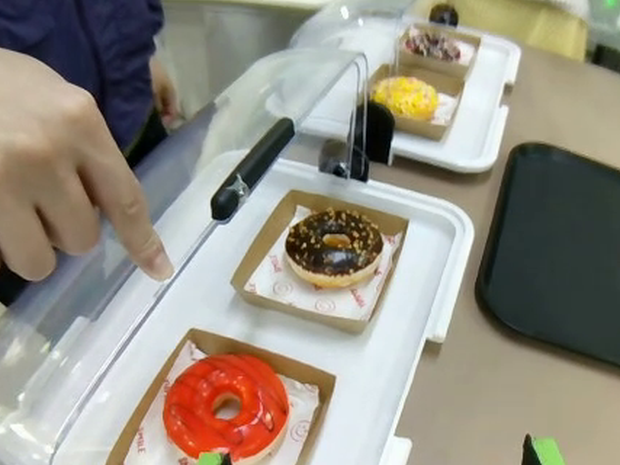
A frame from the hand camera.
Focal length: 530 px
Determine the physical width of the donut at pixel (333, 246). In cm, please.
9.3

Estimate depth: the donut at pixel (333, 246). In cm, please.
50.3

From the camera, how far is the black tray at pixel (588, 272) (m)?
0.537

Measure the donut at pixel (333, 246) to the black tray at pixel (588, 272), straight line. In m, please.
0.284

